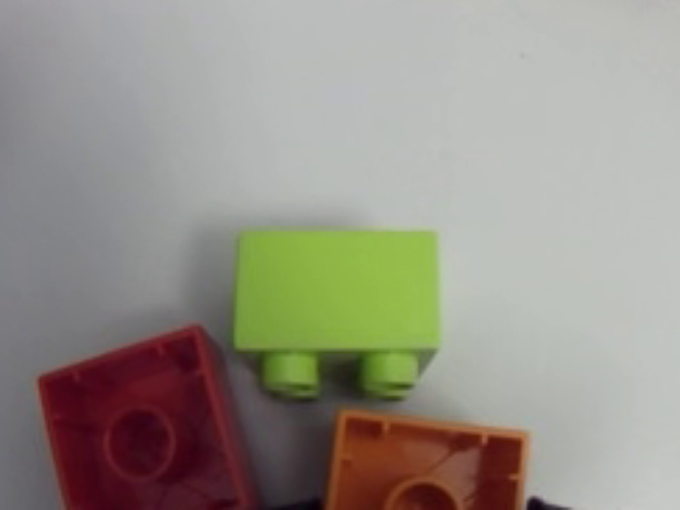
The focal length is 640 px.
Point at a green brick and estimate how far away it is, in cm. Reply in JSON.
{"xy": [335, 288], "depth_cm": 9.5}
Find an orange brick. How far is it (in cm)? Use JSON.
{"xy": [430, 477], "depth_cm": 11.7}
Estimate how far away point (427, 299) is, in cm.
9.6
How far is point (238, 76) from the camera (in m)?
0.134
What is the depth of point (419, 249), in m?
0.097
